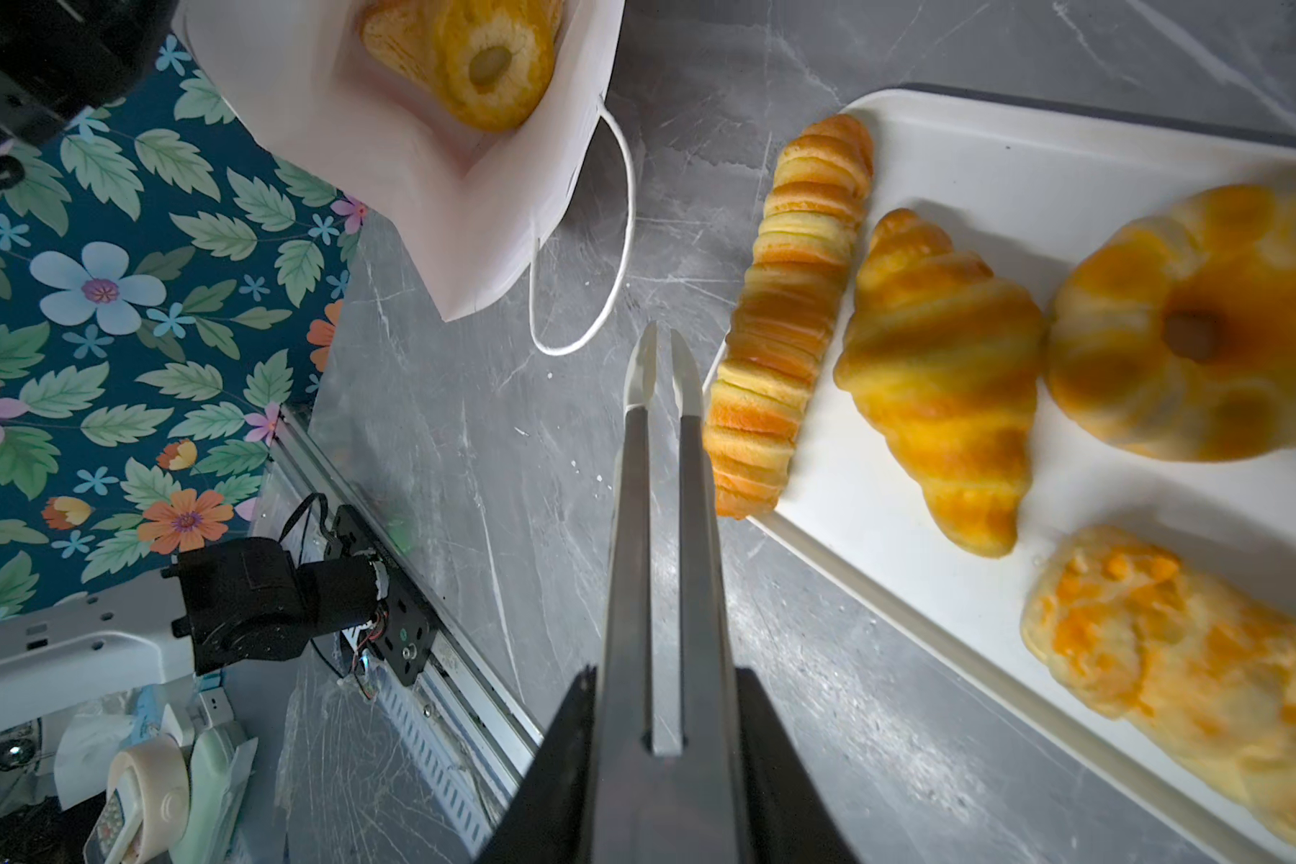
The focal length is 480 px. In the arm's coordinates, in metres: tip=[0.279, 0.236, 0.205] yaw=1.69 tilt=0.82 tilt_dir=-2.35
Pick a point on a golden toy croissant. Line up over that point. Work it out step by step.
Golden toy croissant: at (942, 375)
Where the gripper would land: (860, 566)
Gap right in the image ≈ 0.046 m
Gap up in the image ≈ 0.079 m
Image right, in the arm's axes = (cos(yaw), sin(yaw)) = (cos(1.69), sin(1.69)) = (-0.119, 0.993)
Image up, in the arm's axes = (-sin(yaw), cos(yaw)) = (-0.993, -0.119)
Move = gap right × image right + gap up × image up = 0.046 × (-0.119, 0.993) + 0.079 × (-0.993, -0.119) = (-0.084, 0.036) m
New position = tip + move = (0.279, 0.236) + (-0.084, 0.036) = (0.195, 0.272) m
Distance to move = √((-0.084)² + 0.036²) = 0.091 m
Lined up to begin with (within 0.02 m)? 0.091 ≥ 0.02, so no
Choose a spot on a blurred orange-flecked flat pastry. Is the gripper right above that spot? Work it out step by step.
Blurred orange-flecked flat pastry: at (1172, 650)
Where the gripper would land: (860, 566)
Gap right in the image ≈ 0.103 m
Gap up in the image ≈ -0.012 m
Image right, in the arm's axes = (cos(yaw), sin(yaw)) = (cos(1.69), sin(1.69)) = (-0.119, 0.993)
Image up, in the arm's axes = (-sin(yaw), cos(yaw)) = (-0.993, -0.119)
Move = gap right × image right + gap up × image up = 0.103 × (-0.119, 0.993) + (-0.012) × (-0.993, -0.119) = (0.000, 0.104) m
New position = tip + move = (0.279, 0.236) + (0.000, 0.104) = (0.279, 0.340) m
Distance to move = √(0.000² + 0.104²) = 0.104 m
Lined up (within 0.02 m)? 0.104 ≥ 0.02, so no
